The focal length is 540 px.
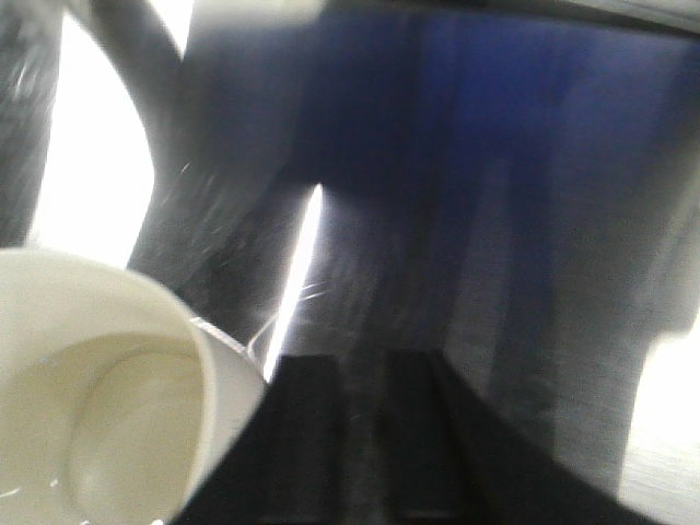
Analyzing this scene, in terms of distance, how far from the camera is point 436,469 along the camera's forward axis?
76 millimetres

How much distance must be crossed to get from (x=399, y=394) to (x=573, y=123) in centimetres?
27.4

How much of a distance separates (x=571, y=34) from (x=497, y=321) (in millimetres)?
200

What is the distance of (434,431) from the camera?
0.272 feet

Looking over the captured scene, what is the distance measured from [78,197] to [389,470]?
0.31 meters

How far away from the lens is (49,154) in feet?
1.13

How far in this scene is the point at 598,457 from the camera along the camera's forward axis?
23.2 centimetres

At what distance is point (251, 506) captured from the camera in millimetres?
66

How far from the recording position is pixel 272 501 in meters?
0.07

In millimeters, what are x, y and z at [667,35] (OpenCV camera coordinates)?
(200, -131, 341)

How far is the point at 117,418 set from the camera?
257mm

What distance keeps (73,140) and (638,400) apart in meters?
0.35

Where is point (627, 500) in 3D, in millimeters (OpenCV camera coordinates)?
(114, 106, 223)

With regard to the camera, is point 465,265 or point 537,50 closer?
point 465,265

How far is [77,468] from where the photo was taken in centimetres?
25.0

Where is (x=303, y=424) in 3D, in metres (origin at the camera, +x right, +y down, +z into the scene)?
(-0.007, 0.028, 0.083)

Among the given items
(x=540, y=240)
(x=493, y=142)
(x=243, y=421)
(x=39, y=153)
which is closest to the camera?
(x=243, y=421)

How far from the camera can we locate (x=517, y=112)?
0.32 metres

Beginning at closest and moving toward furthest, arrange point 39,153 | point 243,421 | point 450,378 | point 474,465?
point 474,465, point 450,378, point 243,421, point 39,153

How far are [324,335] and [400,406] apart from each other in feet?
0.57

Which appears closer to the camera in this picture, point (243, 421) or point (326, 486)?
point (326, 486)

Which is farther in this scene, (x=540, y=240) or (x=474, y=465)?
(x=540, y=240)

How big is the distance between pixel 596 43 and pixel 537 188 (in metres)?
0.12
